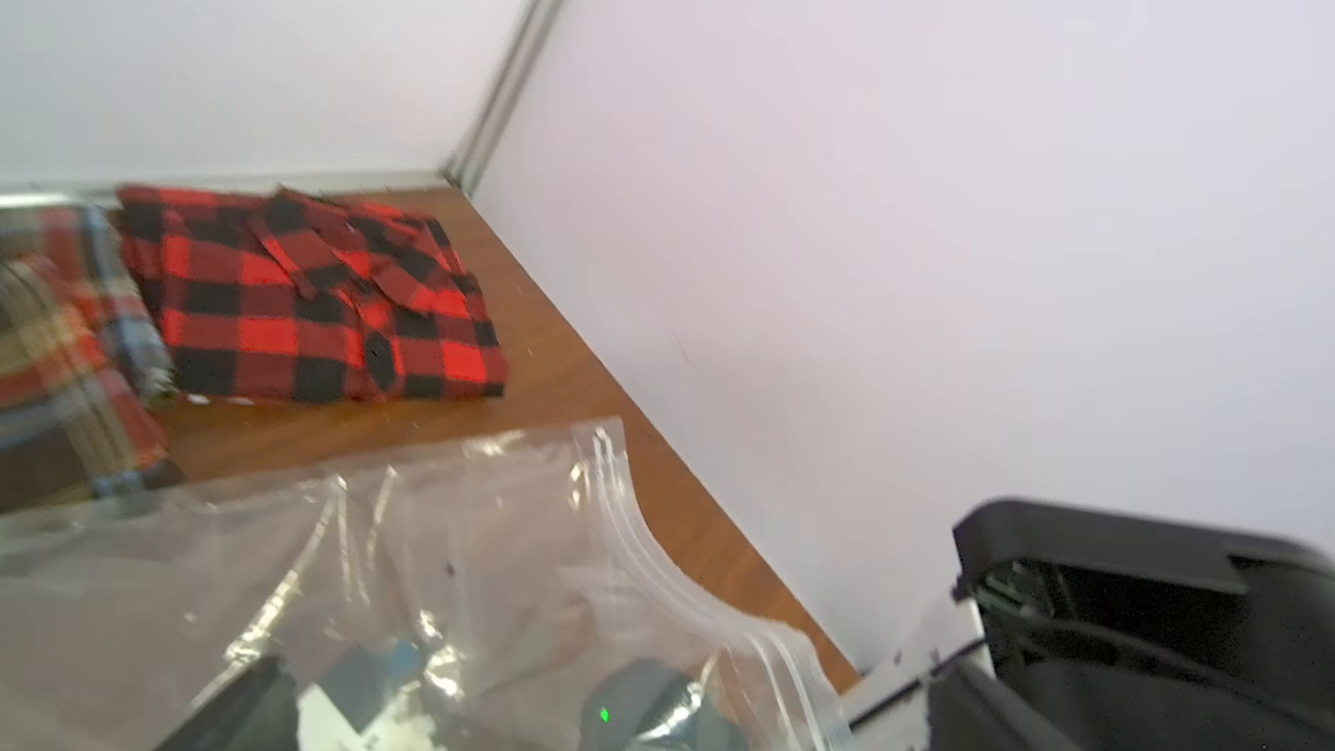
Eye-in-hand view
How long is the shirt at (308, 298) please? A rough figure will do. Tell me briefly.
Looks like 26 centimeters.
depth from camera for the shirt at (308, 298)
A rough figure will do. Tell me briefly.
50 centimeters or so.
